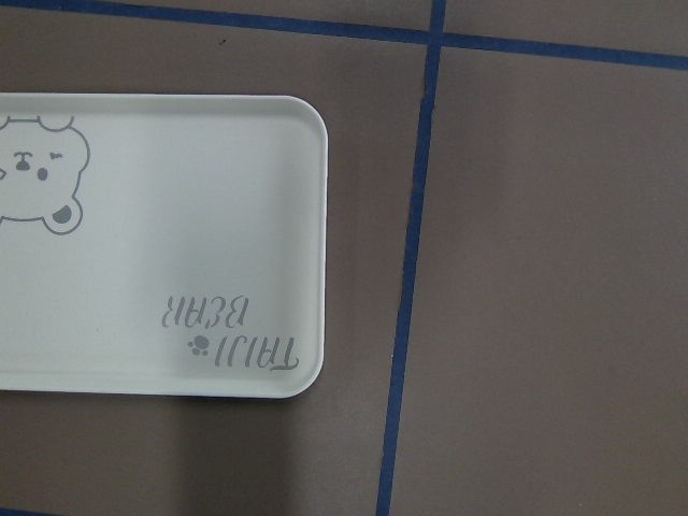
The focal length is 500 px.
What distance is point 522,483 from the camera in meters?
0.38

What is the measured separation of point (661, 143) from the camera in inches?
14.58

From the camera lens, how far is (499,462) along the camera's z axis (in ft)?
1.24

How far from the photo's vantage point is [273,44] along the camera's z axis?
0.38 m

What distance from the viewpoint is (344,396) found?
1.240 feet

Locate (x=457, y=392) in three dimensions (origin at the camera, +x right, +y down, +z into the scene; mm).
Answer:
(85, 103, 376)

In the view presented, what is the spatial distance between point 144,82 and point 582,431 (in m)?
0.42

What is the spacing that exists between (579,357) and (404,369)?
0.13 m

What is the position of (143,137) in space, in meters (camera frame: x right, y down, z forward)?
(-0.153, -0.090, 0.377)

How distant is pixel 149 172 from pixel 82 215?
0.06 m

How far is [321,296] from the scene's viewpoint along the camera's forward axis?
37.4 cm

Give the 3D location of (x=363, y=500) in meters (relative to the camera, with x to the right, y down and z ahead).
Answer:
(0.014, 0.186, 0.379)

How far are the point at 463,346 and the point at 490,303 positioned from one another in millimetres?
38

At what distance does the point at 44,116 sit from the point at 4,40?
6.9 centimetres

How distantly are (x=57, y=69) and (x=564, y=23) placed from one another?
0.39 metres

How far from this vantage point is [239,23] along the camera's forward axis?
376 mm

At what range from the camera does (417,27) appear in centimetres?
37.3

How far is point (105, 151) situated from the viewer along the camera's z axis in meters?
0.38
